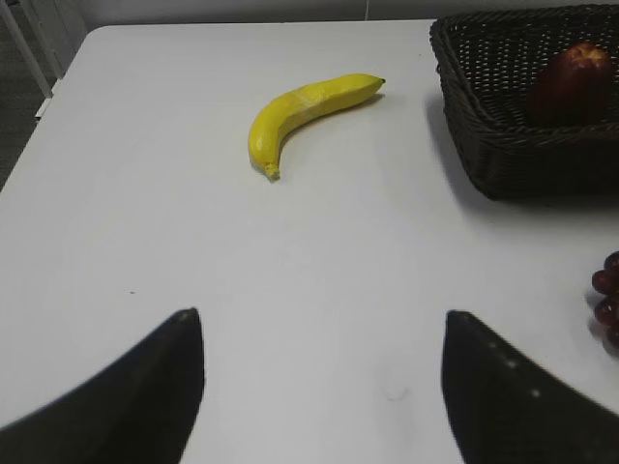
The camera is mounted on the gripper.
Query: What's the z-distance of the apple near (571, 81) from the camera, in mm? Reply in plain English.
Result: Estimated at 447mm.
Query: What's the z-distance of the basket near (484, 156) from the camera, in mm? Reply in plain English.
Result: Estimated at 396mm.
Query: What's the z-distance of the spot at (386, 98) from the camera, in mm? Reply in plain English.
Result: Estimated at 557mm.
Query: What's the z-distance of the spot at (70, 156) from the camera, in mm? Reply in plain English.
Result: Estimated at 492mm.
